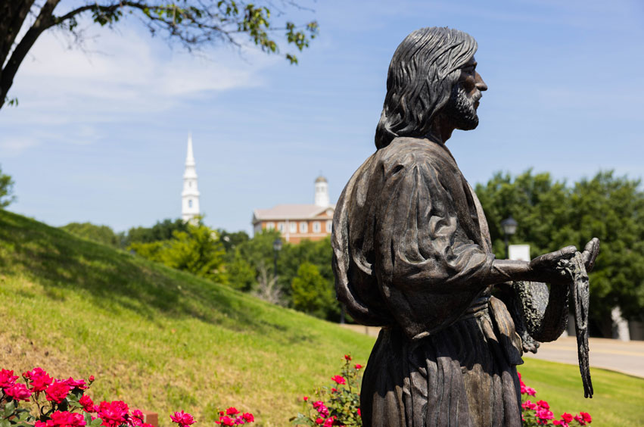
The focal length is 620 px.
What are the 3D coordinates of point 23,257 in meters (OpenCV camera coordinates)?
(-5.01, 0.73, 10.46)

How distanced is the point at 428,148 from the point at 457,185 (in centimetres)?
18

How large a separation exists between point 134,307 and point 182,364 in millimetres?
2250

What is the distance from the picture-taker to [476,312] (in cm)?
241

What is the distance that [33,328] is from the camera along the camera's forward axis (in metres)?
7.34

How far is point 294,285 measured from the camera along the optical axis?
51.7 m

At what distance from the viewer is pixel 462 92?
2514mm

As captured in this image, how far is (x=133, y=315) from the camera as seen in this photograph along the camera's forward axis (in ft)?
31.0

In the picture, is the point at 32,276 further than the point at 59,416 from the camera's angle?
Yes

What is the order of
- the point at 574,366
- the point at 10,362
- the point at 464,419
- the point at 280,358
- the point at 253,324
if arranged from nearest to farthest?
the point at 464,419 < the point at 10,362 < the point at 280,358 < the point at 253,324 < the point at 574,366

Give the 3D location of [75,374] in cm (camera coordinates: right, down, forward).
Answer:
(-268, 175, 676)

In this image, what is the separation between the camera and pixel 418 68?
243 cm

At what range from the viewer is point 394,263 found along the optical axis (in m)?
2.19

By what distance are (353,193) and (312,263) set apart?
55511 mm

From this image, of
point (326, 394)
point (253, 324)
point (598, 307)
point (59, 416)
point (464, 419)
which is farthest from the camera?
point (598, 307)

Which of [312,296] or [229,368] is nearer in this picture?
[229,368]

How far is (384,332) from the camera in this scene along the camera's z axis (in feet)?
8.32

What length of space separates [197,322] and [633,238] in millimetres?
29343

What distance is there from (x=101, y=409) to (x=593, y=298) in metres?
33.9

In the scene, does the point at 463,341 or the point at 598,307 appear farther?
the point at 598,307

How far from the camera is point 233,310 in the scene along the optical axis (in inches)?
543

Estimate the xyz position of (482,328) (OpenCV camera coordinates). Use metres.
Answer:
(0.62, 0.45, 2.42)

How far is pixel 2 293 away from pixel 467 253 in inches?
304
